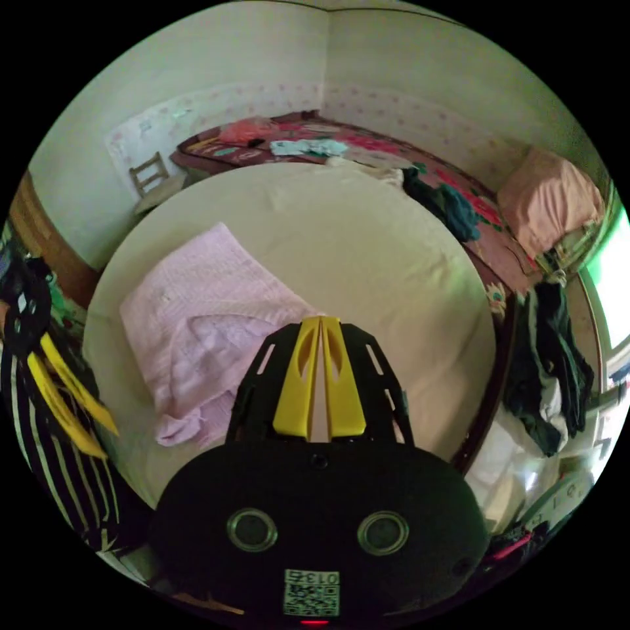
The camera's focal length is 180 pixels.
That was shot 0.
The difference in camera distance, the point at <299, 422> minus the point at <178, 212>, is -329 millimeters.
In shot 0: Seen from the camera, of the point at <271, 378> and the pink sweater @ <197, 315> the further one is the pink sweater @ <197, 315>.
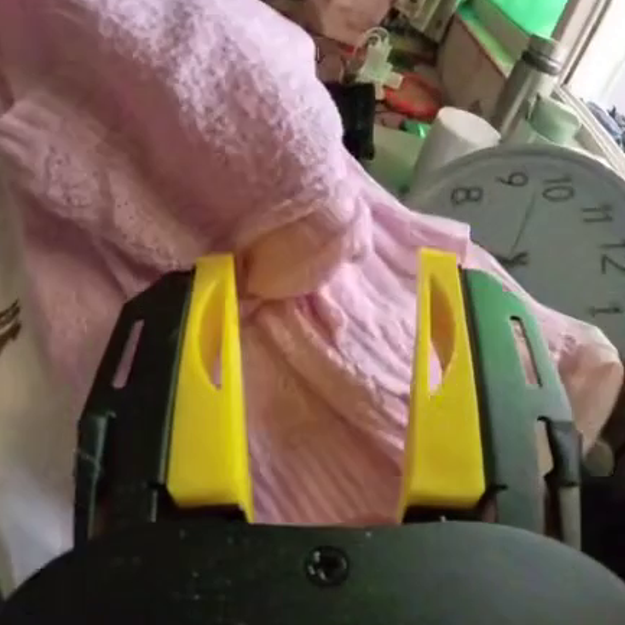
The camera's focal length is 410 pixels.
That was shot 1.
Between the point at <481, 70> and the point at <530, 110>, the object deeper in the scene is the point at <481, 70>.
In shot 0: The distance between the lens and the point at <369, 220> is 380 millimeters.
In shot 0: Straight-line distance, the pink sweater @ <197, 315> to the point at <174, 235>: 272 millimeters.
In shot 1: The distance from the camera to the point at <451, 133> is 664 millimeters.
